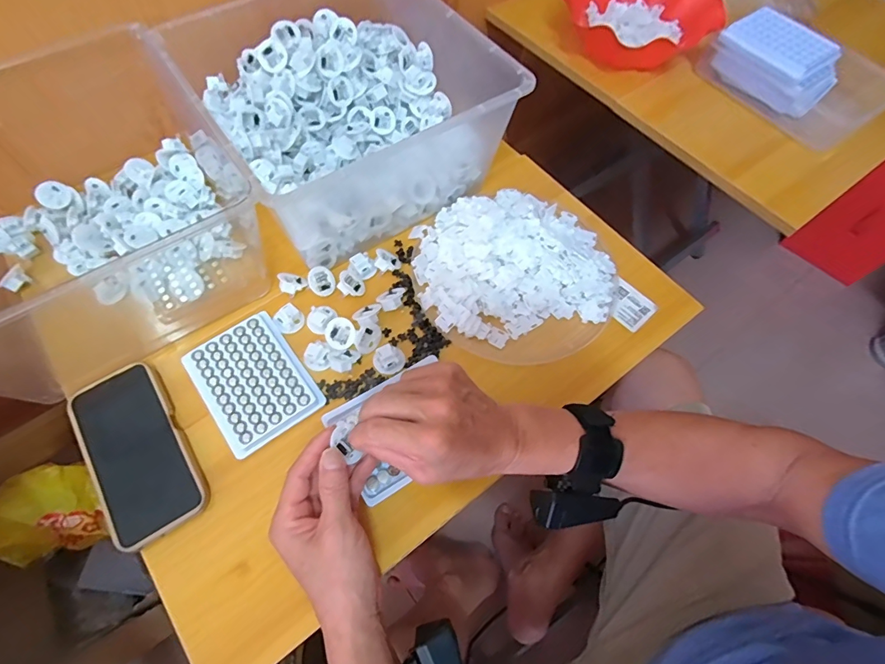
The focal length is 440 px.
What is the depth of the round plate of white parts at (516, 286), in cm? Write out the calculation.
Edges: (414, 275), (619, 276)
True size parallel to the image plane ≈ 23.1 cm
Size in the image = sqrt((619 - 414)^2 + (276 - 275)^2) = 205 px
Distance from the camera = focal length * true size / size in the image = 440 * 23.1 / 205 = 49.6 cm
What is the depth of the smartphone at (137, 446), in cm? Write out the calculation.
Edges: (99, 380), (167, 532)
True size parallel to the image plane ≈ 15.7 cm
Size in the image = sqrt((167 - 99)^2 + (532 - 380)^2) = 167 px
Distance from the camera = focal length * true size / size in the image = 440 * 15.7 / 167 = 41.4 cm
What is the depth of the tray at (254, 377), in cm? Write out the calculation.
Edges: (217, 335), (282, 433)
True size parallel to the image plane ≈ 11.9 cm
Size in the image = sqrt((282 - 217)^2 + (433 - 335)^2) = 118 px
Distance from the camera = focal length * true size / size in the image = 440 * 11.9 / 118 = 44.4 cm
